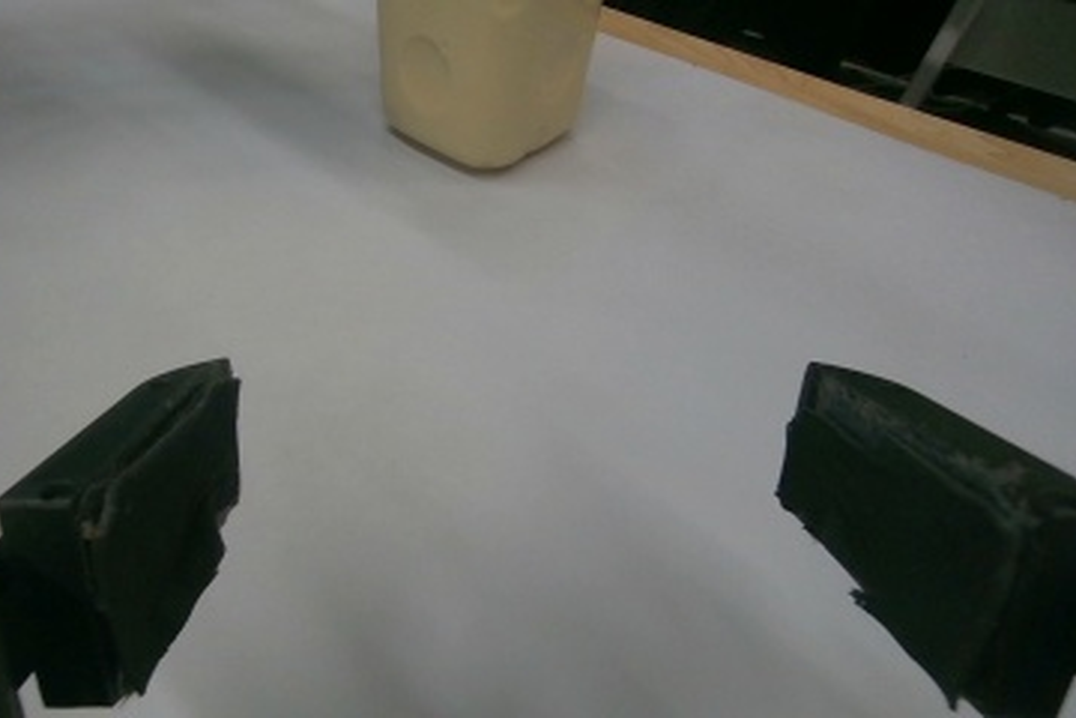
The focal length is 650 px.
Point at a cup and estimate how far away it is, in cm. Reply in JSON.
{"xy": [491, 73], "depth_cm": 26.8}
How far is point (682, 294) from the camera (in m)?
0.255
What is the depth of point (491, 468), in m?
0.198
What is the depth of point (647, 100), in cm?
36.8
